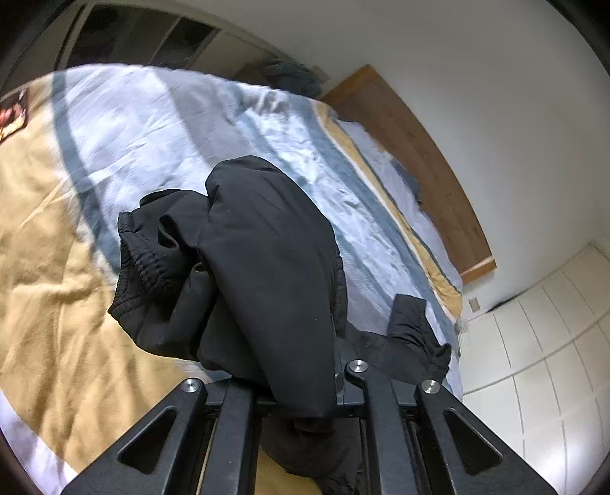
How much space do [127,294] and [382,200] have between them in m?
1.239

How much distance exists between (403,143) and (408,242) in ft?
2.529

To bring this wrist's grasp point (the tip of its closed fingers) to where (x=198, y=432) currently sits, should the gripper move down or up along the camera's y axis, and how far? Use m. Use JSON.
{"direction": "down", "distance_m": 0.019}

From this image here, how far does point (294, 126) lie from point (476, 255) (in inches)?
67.33

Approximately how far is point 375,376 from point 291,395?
0.106 ft

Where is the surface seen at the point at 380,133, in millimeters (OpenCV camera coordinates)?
(500, -887, 1432)

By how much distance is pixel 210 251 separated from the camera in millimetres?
73

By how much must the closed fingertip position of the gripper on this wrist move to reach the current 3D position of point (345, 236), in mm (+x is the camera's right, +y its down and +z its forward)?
(93, -95, 467)

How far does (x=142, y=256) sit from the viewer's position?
0.085 meters

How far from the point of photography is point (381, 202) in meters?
1.146

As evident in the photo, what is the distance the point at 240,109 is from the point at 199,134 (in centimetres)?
22.6

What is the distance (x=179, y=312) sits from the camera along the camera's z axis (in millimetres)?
77

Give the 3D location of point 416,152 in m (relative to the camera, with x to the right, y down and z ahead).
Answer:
(0.753, -0.756, 1.417)

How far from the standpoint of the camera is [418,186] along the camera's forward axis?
148.3cm

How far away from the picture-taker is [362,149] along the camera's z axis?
4.140 ft

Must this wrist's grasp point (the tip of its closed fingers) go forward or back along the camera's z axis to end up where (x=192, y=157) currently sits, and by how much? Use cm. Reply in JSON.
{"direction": "forward", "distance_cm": 16.0}

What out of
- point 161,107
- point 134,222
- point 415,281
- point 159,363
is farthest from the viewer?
point 415,281

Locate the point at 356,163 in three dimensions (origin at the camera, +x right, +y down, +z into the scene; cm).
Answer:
(24.6, -51.0, 115.2)

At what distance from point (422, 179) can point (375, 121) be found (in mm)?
534

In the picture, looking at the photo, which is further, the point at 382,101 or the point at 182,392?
the point at 382,101

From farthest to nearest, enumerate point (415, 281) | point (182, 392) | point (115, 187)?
1. point (415, 281)
2. point (115, 187)
3. point (182, 392)

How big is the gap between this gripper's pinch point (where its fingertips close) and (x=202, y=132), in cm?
36.4

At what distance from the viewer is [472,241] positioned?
153.6cm

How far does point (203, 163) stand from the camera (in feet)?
1.001

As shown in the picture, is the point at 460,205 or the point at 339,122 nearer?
the point at 339,122

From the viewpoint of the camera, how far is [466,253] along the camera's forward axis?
1590mm

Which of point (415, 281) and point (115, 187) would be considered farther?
point (415, 281)
